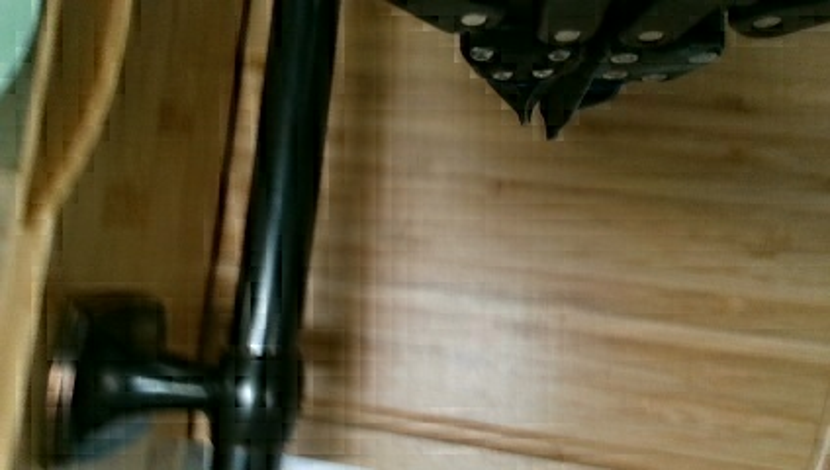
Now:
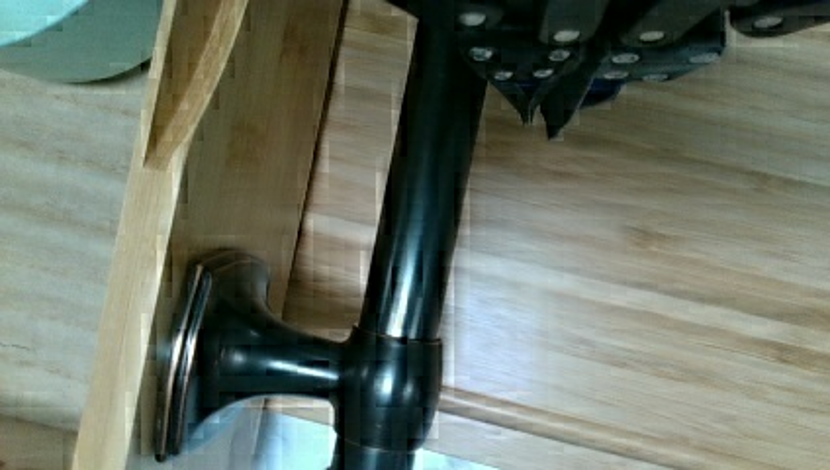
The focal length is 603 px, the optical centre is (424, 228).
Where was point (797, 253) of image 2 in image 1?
[524, 245]
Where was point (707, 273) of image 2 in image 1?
[450, 269]
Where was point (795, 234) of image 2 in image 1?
[521, 228]
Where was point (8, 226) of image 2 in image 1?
out of view
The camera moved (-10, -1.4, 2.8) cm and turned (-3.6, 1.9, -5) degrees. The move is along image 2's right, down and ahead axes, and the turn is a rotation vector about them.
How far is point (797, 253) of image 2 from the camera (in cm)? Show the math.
Same point in image 1: (524, 245)
Lens distortion: small
Corrected for the turn = (524, 245) rotated by (3.6, -1.9, 5) degrees = (503, 215)
Shift in x = 503 - 797 = -294 px
Pixels from centre = 503 - 424 = 79 px
Depth = (focal length * move right - pixels from centre * move ahead) / shift = (603 * (-10) - 79 * 2.8) / (-294) = (-6030 - 221.2) / (-294) = -6251.2 / (-294) = 21.3 cm
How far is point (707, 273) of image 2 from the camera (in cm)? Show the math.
Same point in image 1: (450, 269)
Lens distortion: small
Corrected for the turn = (450, 269) rotated by (3.6, -1.9, 5) degrees = (428, 232)
Shift in x = 428 - 707 = -279 px
Pixels from centre = 428 - 424 = 4 px
Depth = (focal length * move right - pixels from centre * move ahead) / shift = (603 * (-10) - 4 * 2.8) / (-279) = (-6030 - 11.2) / (-279) = -6041.2 / (-279) = 21.7 cm
